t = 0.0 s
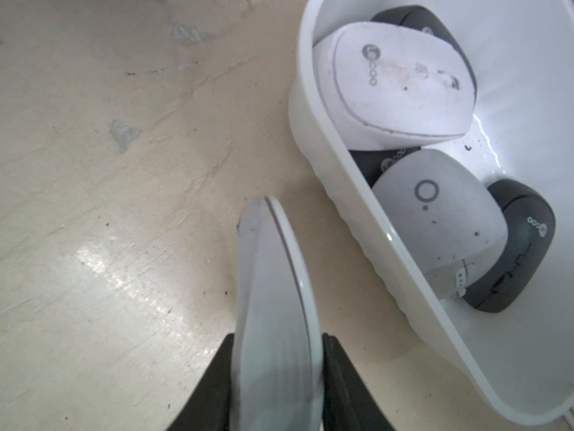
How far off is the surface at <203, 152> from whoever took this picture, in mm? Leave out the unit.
153
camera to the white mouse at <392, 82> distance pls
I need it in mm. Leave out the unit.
117
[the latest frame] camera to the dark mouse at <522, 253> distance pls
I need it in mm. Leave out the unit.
181
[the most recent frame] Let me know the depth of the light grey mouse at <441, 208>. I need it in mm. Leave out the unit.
125
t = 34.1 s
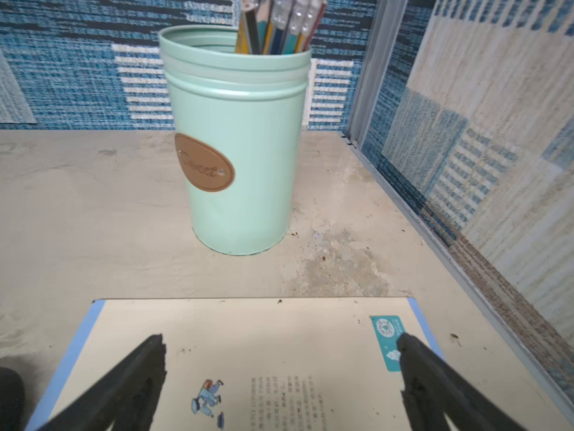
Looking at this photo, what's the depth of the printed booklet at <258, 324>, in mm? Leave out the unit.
185
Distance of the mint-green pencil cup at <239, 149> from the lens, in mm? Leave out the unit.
167
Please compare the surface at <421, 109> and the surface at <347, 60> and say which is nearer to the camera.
surface at <421, 109>
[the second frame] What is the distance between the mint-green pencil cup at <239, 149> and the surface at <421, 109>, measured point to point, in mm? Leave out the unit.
318
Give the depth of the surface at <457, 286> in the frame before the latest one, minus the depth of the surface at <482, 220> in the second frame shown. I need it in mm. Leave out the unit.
-146
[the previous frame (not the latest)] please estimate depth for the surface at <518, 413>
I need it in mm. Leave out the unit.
128
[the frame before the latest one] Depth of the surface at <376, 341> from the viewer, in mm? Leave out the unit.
185
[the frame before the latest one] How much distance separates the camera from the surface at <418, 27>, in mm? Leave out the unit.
155
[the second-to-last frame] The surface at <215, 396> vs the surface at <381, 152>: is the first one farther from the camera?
no
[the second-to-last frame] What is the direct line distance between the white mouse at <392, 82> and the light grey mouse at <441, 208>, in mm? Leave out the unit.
63
